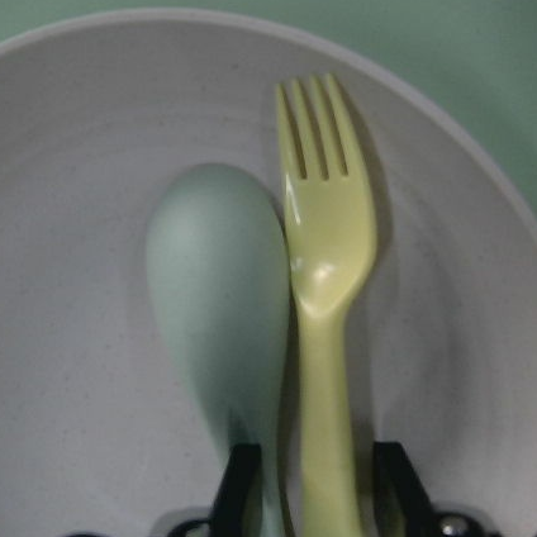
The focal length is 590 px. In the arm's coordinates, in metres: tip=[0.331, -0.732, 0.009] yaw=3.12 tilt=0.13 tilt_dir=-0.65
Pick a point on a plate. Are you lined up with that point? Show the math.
Plate: at (31, 418)
Where the gripper would land: (314, 479)
Error right in the picture ≈ -0.080 m
Error up in the picture ≈ 0.016 m
Picture right, in the arm's axes = (cos(yaw), sin(yaw)) = (cos(3.12), sin(3.12)) = (-1.000, 0.022)
Picture up, in the arm's axes = (-sin(yaw), cos(yaw)) = (-0.022, -1.000)
Move = error right * picture right + error up * picture up = -0.080 * (-1.000, 0.022) + 0.016 * (-0.022, -1.000) = (0.080, -0.018) m
New position = tip + move = (0.331, -0.732) + (0.080, -0.018) = (0.411, -0.750) m
Length of the move = sqrt(0.080^2 + (-0.018)^2) = 0.082 m
Lined up (within 0.02 m)? 0.082 >= 0.02, so no
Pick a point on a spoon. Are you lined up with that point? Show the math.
Spoon: at (215, 247)
Where the gripper would land: (314, 479)
Error right in the picture ≈ -0.023 m
Error up in the picture ≈ 0.064 m
Picture right, in the arm's axes = (cos(yaw), sin(yaw)) = (cos(3.12), sin(3.12)) = (-1.000, 0.022)
Picture up, in the arm's axes = (-sin(yaw), cos(yaw)) = (-0.022, -1.000)
Move = error right * picture right + error up * picture up = -0.023 * (-1.000, 0.022) + 0.064 * (-0.022, -1.000) = (0.022, -0.065) m
New position = tip + move = (0.331, -0.732) + (0.022, -0.065) = (0.353, -0.797) m
Length of the move = sqrt(0.022^2 + (-0.065)^2) = 0.069 m
Lined up (within 0.02 m)? 0.069 >= 0.02, so no
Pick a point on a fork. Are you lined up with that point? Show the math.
Fork: at (328, 196)
Where the gripper would land: (314, 479)
Error right in the picture ≈ 0.005 m
Error up in the picture ≈ 0.076 m
Picture right, in the arm's axes = (cos(yaw), sin(yaw)) = (cos(3.12), sin(3.12)) = (-1.000, 0.022)
Picture up, in the arm's axes = (-sin(yaw), cos(yaw)) = (-0.022, -1.000)
Move = error right * picture right + error up * picture up = 0.005 * (-1.000, 0.022) + 0.076 * (-0.022, -1.000) = (-0.007, -0.076) m
New position = tip + move = (0.331, -0.732) + (-0.007, -0.076) = (0.324, -0.808) m
Length of the move = sqrt((-0.007)^2 + (-0.076)^2) = 0.076 m
Lined up (within 0.02 m)? 0.076 >= 0.02, so no
